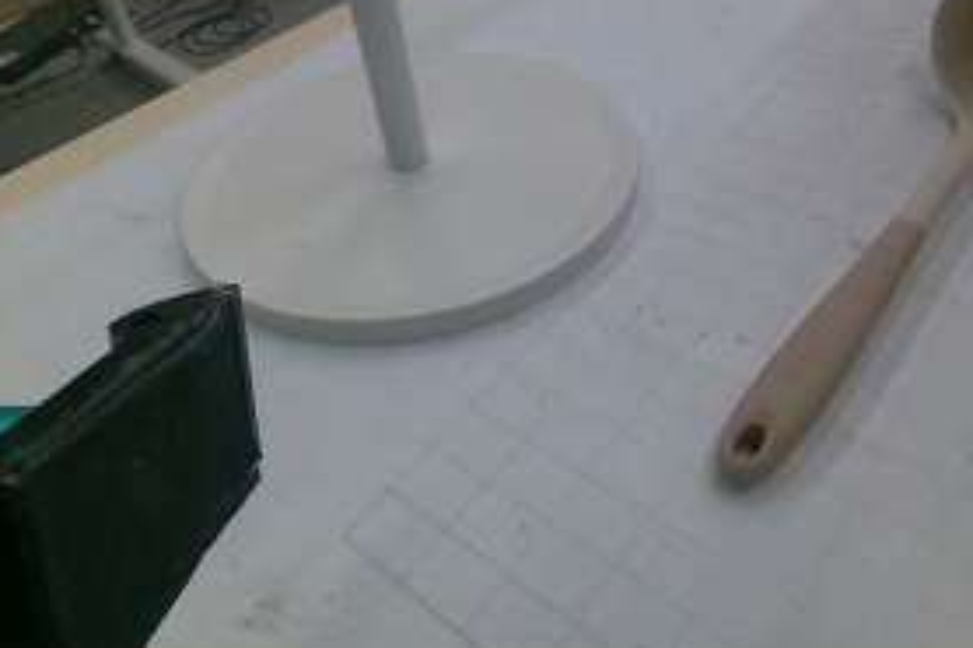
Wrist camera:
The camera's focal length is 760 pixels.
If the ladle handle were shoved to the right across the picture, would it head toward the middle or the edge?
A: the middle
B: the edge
B: the edge

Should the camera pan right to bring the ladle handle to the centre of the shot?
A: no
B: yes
B: yes

